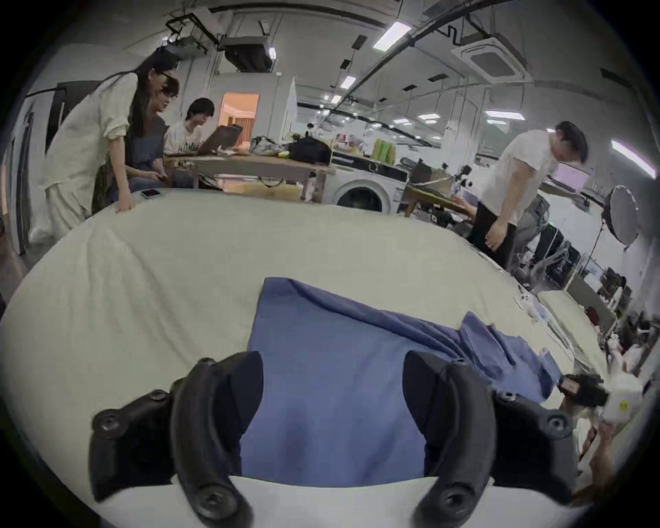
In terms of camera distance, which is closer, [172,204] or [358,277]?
[358,277]

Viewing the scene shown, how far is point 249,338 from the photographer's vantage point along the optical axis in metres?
0.24

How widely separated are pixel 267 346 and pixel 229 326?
6.9 centimetres

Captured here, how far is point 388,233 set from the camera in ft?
2.52

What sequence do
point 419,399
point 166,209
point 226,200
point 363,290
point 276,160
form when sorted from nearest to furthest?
1. point 419,399
2. point 363,290
3. point 166,209
4. point 226,200
5. point 276,160

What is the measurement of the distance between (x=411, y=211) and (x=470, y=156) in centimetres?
610.1

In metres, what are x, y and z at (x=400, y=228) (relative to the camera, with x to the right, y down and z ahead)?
(0.334, -0.171, 0.884)

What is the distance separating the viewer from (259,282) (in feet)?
1.14

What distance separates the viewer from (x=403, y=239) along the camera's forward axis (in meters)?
0.75

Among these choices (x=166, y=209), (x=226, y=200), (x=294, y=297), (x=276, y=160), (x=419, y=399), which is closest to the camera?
(x=419, y=399)

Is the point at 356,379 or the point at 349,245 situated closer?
the point at 356,379

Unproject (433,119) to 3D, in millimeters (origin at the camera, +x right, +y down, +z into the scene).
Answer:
(3913, -5489, 5383)

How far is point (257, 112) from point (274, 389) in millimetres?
6370

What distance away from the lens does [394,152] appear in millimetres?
1171

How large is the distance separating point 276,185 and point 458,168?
6.32 meters

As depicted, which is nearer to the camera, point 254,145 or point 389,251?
point 389,251

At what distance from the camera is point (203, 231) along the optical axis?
0.46 m

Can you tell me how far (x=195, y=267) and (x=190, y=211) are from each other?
35.4 cm

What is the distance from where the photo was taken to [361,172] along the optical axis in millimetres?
1195

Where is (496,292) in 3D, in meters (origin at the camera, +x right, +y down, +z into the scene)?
(0.609, 0.102, 0.544)

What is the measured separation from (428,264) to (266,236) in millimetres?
508

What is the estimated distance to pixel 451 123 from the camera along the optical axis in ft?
15.17

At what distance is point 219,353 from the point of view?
20.9cm
